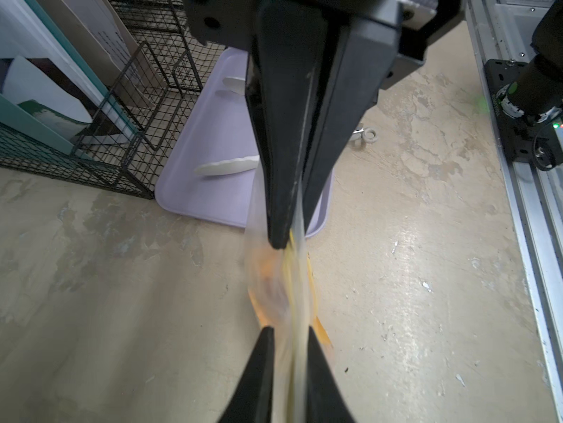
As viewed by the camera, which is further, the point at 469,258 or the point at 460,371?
the point at 469,258

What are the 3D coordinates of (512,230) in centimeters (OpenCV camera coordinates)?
(27.7, 2.1, 27.1)

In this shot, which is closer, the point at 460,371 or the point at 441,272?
the point at 460,371

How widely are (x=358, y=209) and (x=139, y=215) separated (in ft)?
0.889

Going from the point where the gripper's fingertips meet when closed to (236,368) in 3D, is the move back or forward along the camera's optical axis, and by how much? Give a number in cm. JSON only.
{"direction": "forward", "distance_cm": 13.5}

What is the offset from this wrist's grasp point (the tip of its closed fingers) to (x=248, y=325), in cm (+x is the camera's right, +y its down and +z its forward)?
(-3.7, 6.1, 14.9)

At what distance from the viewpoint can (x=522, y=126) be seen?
1.054ft

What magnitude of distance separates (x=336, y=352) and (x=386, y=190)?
0.614 feet

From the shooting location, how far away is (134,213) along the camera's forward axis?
0.301m

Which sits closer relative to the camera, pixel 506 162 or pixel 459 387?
pixel 459 387

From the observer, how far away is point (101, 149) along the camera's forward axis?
1.113 ft

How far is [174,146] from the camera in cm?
32.3

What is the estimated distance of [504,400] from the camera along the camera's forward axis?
0.211 meters

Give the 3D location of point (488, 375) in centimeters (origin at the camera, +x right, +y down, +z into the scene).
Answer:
(19.7, 14.5, 21.8)

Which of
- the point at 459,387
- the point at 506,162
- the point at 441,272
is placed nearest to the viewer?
the point at 459,387

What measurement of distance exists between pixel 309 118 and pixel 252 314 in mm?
218

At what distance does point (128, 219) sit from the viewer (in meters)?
0.298

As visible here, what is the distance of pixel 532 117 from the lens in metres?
0.319

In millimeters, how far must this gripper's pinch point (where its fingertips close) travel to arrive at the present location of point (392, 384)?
189

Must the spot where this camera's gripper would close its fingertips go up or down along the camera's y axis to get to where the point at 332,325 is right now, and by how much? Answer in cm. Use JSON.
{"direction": "down", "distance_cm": 6.0}

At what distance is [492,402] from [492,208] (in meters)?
0.195

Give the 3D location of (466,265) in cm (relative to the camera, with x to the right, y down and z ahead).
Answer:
(20.8, 5.7, 25.8)

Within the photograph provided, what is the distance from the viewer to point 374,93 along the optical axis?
0.242ft

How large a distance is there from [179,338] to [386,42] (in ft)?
0.908

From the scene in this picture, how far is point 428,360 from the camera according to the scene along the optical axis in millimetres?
226

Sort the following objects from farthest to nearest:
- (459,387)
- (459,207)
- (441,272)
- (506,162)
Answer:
1. (506,162)
2. (459,207)
3. (441,272)
4. (459,387)

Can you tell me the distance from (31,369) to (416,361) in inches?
14.63
